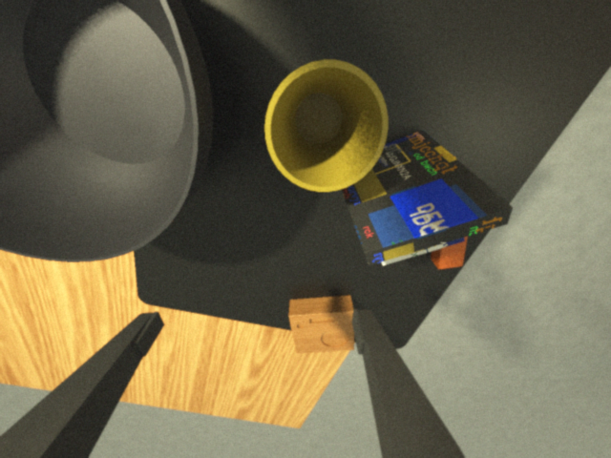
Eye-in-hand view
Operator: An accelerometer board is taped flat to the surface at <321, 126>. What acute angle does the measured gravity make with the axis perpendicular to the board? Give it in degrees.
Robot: 0
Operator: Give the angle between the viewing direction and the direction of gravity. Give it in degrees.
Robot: 29
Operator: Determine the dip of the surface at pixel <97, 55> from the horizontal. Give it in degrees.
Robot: 0
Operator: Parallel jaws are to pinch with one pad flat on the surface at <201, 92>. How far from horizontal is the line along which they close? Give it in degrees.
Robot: 4
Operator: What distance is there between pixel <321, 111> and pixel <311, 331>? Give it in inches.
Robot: 9.9
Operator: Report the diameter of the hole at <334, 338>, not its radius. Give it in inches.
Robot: 1.5
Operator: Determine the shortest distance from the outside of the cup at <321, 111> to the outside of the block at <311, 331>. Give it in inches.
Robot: 7.3
